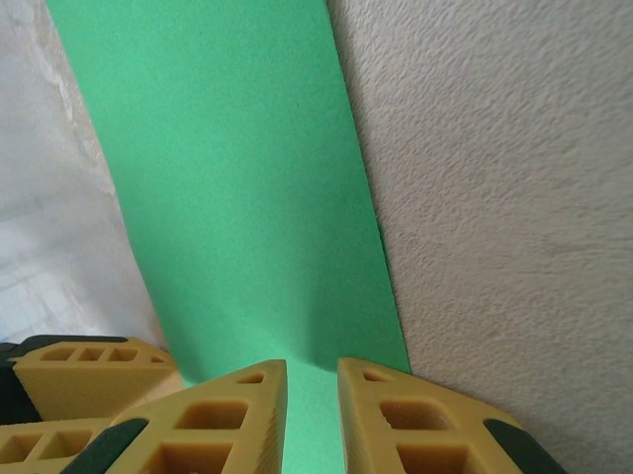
Question: Does point [166, 79] or point [210, 450] sit farther from the camera?
Answer: Point [166, 79]

Question: Guess how far point [79, 232] is from the lens. Give it in millimeters.
Answer: ~174 millimeters

Question: i need the depth for point [527, 393]
Give it in millimeters.
Answer: ~64 millimeters

Question: For point [164, 314] and point [220, 378], which is farther from the camera?
Answer: Point [164, 314]

